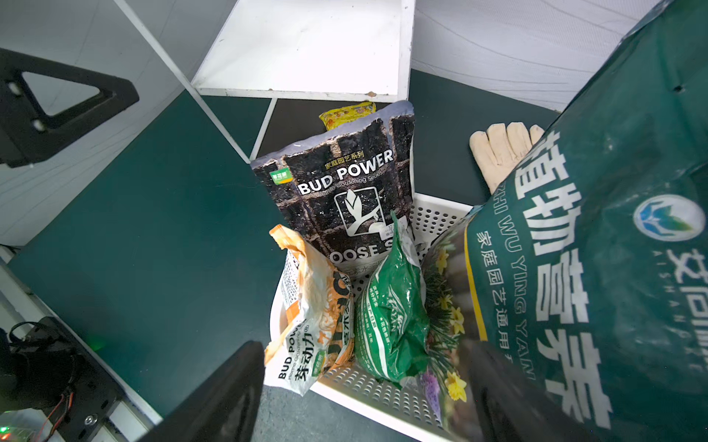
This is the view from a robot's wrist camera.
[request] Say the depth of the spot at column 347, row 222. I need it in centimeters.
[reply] 30.3 cm
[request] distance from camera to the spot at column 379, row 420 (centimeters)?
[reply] 24.2 cm
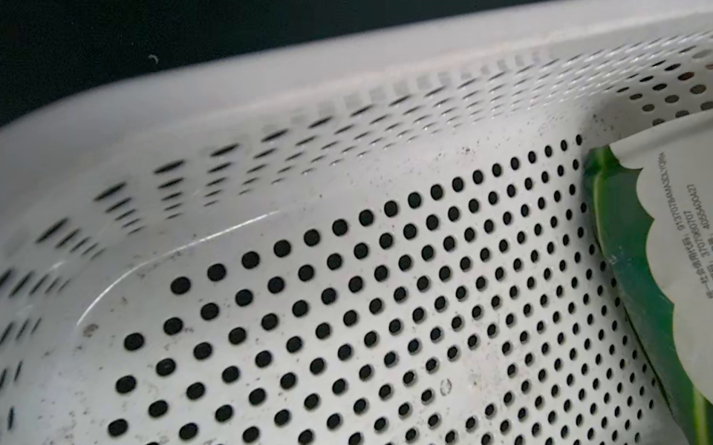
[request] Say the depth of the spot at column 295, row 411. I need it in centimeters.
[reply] 17.3 cm
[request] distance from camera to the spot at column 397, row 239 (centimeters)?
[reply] 19.4 cm
